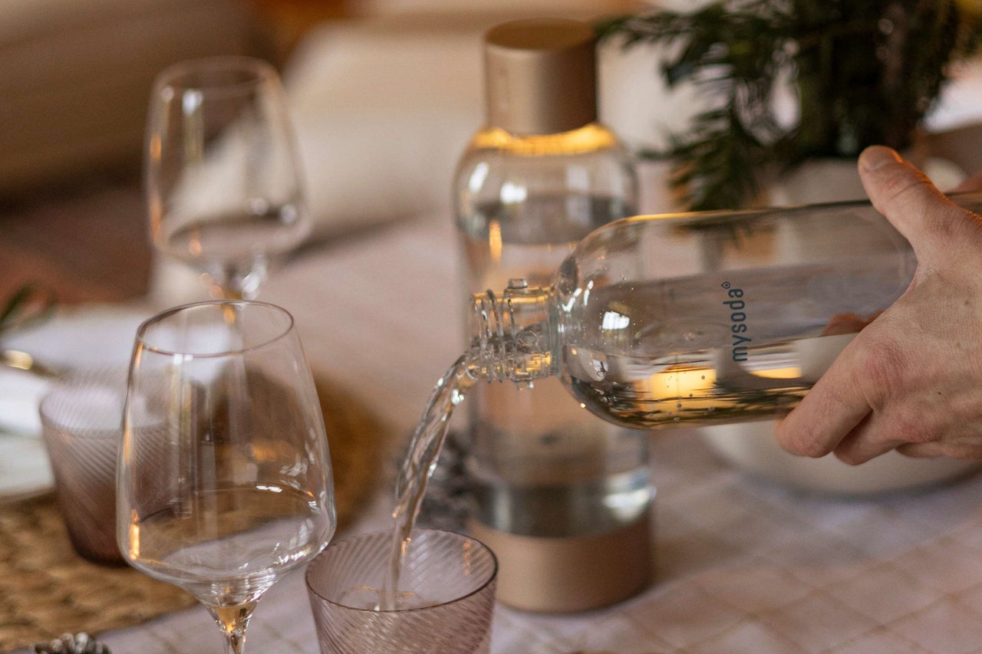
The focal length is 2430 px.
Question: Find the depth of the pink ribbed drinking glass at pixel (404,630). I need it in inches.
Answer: The camera is 36.1 in from the pink ribbed drinking glass at pixel (404,630).

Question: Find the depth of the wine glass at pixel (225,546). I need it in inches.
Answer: The camera is 35.2 in from the wine glass at pixel (225,546).

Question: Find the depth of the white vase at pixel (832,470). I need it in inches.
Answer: The camera is 45.4 in from the white vase at pixel (832,470).

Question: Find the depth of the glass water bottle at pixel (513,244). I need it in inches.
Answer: The camera is 43.6 in from the glass water bottle at pixel (513,244).

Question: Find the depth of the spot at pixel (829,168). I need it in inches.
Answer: The camera is 44.9 in from the spot at pixel (829,168).

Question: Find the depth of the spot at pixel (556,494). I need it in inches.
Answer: The camera is 42.6 in from the spot at pixel (556,494).

